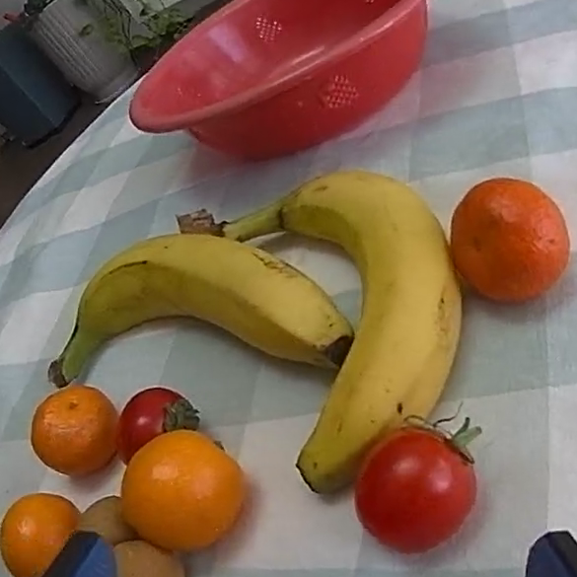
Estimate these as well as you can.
<question>Which word wrongly describes where the tomato at <415, 489> is relative to the clustered fruit at <183, 492>, left or right?</question>
<answer>left</answer>
<question>Suppose the tomato at <415, 489> gets nudged to the left in the picture; would it end up more centred?</question>
<answer>yes</answer>
